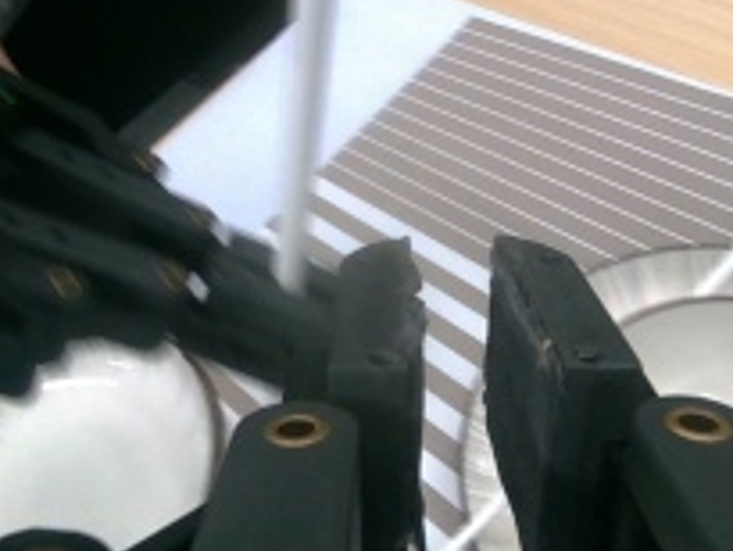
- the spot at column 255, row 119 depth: 52.5 cm
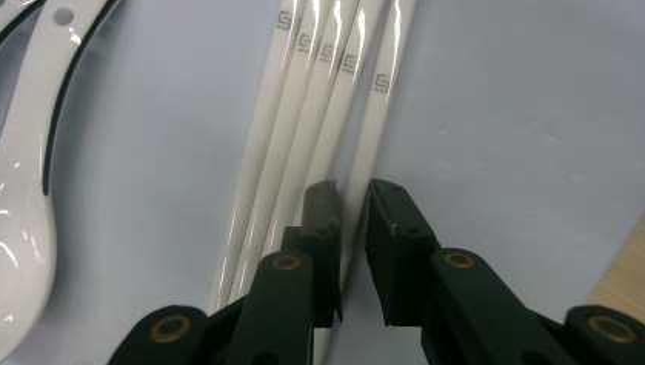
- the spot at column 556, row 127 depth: 10.2 cm
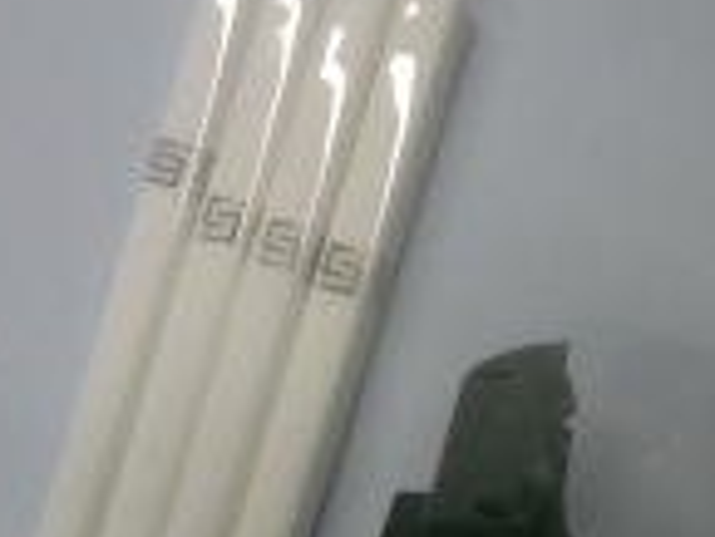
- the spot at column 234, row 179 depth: 12.1 cm
